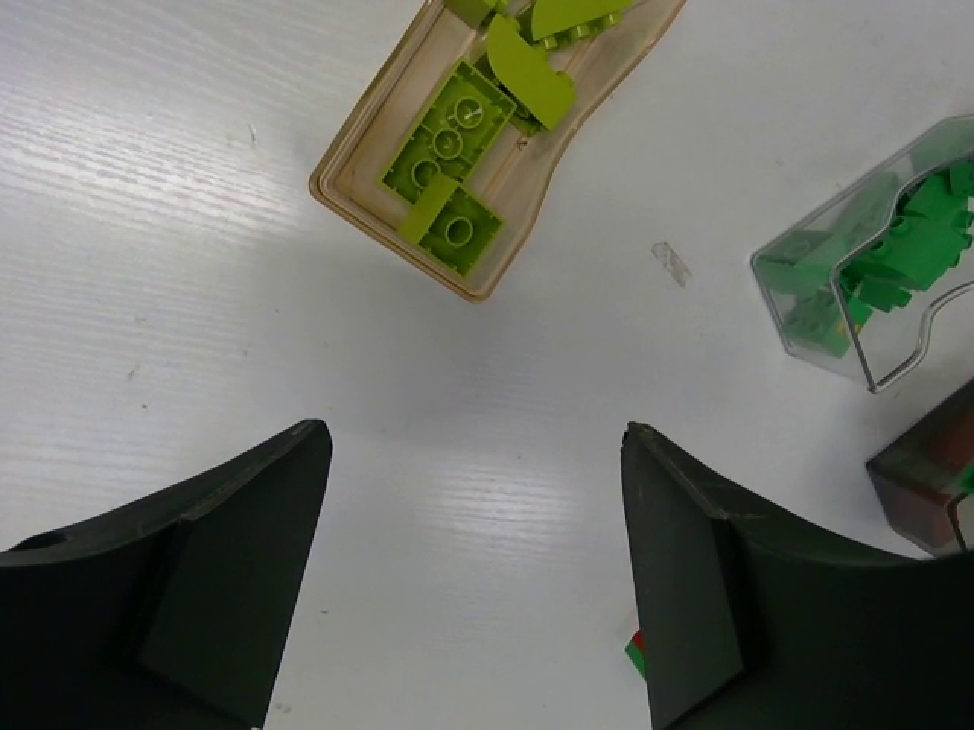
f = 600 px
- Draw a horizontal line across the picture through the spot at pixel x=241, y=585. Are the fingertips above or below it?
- above
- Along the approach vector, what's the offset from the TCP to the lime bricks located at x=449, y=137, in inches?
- approximately 6.5 in
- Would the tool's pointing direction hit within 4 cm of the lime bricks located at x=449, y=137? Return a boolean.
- true
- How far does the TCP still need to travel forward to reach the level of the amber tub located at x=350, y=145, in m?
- approximately 0.167 m
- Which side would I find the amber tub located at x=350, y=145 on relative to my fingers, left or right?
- left
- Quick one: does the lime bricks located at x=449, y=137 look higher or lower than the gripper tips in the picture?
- higher
